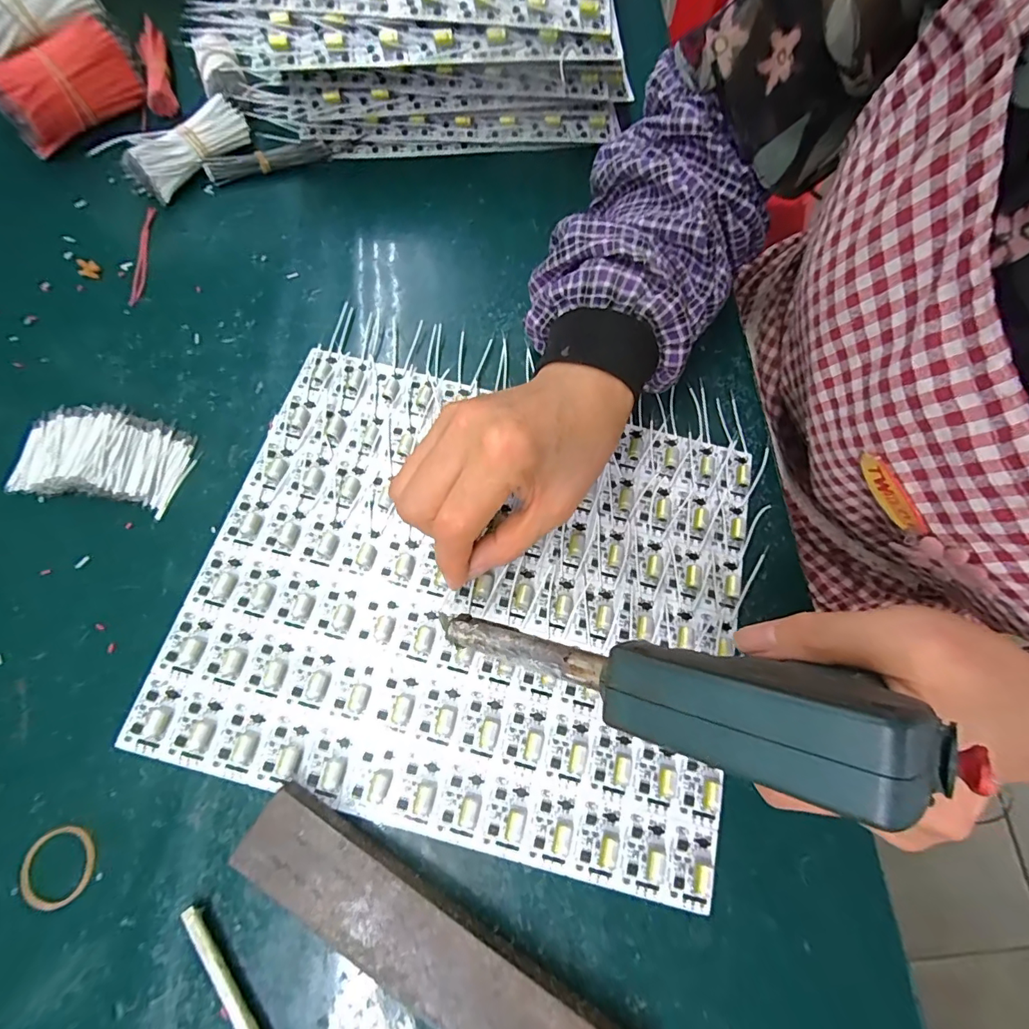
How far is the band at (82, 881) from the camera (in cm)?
20.9
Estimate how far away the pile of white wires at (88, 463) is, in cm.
27.2
